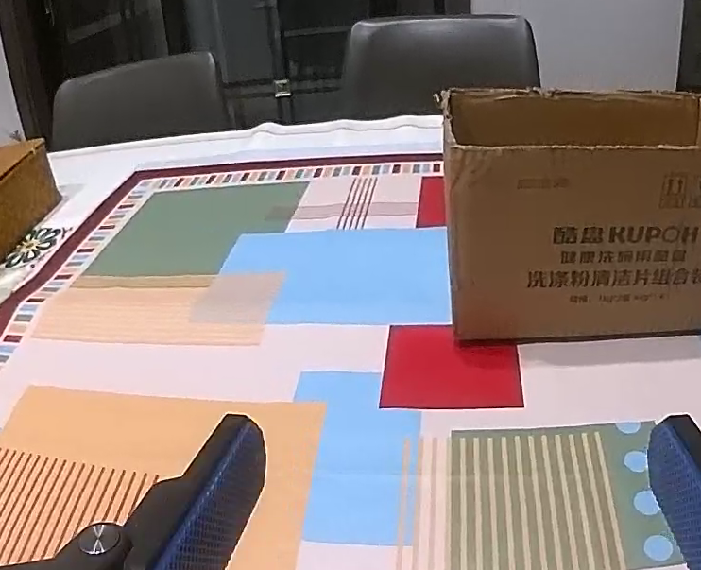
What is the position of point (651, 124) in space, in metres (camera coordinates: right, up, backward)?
(0.255, 0.139, -0.437)

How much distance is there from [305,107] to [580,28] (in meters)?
0.87

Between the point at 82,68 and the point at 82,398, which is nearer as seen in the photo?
the point at 82,398

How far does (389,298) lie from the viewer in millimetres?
483

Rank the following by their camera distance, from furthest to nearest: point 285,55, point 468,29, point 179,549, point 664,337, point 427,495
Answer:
point 285,55 > point 468,29 > point 664,337 > point 427,495 > point 179,549

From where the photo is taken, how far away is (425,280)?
0.50 metres

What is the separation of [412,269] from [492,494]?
0.798 feet

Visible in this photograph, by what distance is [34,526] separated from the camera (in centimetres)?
32.9

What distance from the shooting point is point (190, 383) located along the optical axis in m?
0.43

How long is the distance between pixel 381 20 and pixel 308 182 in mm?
551

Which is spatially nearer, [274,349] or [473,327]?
[473,327]

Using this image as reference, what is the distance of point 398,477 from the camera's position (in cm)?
33.5

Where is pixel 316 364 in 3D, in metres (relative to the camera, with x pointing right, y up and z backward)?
(-0.026, -0.058, -0.428)

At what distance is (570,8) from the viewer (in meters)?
1.33

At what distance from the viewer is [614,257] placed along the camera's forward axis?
35.8cm

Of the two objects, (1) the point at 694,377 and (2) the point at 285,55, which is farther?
(2) the point at 285,55

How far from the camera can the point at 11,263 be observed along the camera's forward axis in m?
0.64

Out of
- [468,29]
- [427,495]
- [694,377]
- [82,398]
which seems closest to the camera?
[427,495]

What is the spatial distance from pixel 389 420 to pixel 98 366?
0.26m

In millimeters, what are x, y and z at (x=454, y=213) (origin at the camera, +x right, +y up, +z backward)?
(66, 46, -363)

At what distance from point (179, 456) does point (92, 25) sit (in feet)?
6.21

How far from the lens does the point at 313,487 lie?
33.8 cm

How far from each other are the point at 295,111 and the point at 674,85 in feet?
3.81
